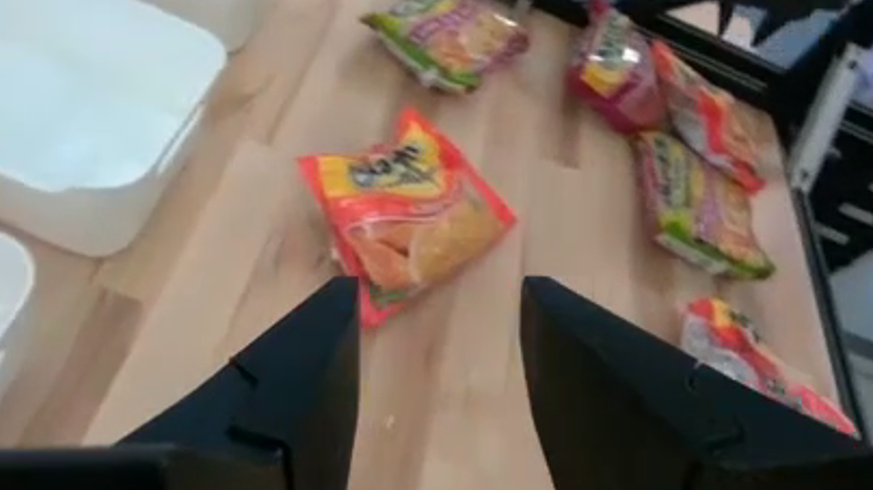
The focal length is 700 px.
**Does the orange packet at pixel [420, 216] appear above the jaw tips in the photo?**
yes

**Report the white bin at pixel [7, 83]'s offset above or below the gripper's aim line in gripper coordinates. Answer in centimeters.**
down 3.4

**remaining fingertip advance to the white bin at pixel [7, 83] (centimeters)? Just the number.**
34.9

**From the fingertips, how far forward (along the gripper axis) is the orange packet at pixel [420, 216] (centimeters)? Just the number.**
32.2

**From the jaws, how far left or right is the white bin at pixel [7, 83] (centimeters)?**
left 25.0

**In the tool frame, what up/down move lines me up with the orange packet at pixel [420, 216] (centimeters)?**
down 11.5

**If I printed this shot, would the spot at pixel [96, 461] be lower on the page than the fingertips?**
yes

